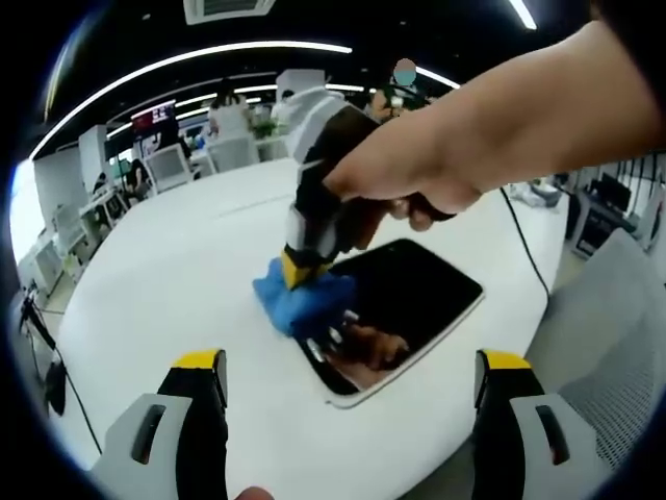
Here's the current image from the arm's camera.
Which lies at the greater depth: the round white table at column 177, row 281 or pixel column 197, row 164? Farther: pixel column 197, row 164
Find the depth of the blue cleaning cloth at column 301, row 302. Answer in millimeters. About 206 mm from the camera.
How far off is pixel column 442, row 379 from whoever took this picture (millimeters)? Close to 160 mm.
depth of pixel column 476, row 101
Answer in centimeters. Depth: 7.2 cm.
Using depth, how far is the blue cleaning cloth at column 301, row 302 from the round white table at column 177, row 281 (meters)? Best guess: 0.224 m.
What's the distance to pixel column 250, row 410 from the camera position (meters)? 0.137 m.
